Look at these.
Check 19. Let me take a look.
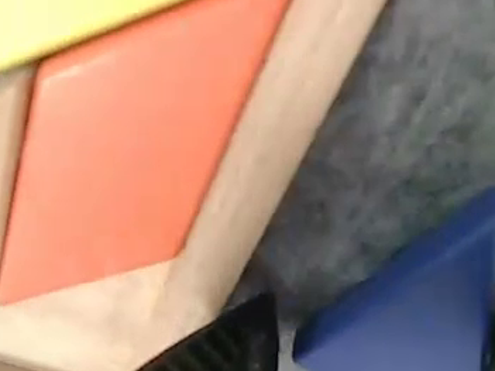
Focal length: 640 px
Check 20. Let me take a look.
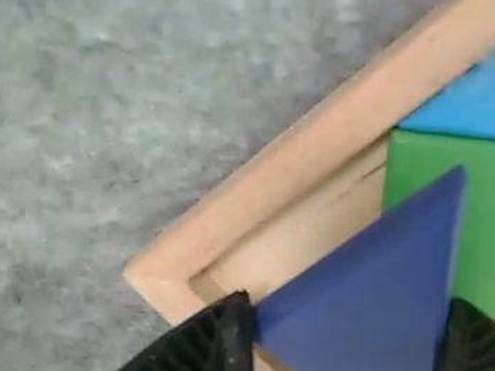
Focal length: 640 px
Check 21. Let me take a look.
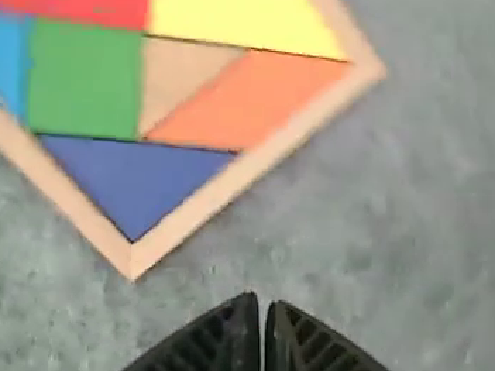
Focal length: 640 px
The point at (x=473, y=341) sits 0.266m from the camera.
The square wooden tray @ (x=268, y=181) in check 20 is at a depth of 0.125m.
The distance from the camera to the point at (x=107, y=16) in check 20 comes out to 0.120m.
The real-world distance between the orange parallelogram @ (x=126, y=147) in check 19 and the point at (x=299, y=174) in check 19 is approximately 0.025m.
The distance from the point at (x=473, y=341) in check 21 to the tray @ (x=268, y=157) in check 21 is 0.120m.
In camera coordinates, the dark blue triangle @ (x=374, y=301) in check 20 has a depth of 0.110m.
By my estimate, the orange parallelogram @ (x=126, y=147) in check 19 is 0.094m from the camera.
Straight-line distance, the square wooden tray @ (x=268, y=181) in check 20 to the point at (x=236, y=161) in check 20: 0.010m.
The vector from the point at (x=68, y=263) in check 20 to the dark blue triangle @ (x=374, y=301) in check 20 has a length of 0.072m.
